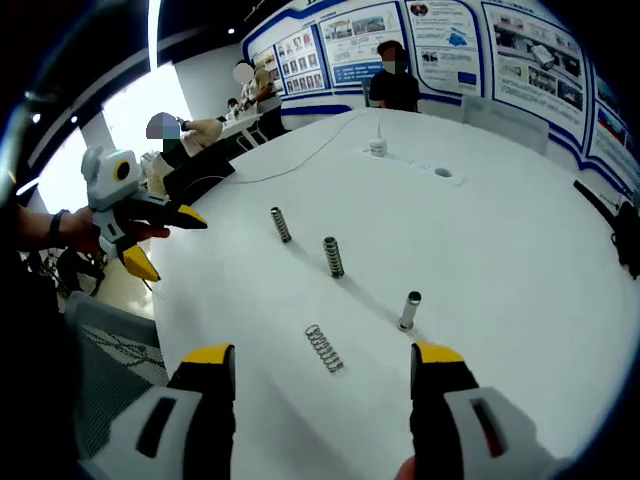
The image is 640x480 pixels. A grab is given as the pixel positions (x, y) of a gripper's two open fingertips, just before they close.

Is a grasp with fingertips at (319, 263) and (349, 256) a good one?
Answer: Yes

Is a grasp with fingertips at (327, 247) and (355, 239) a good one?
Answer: No

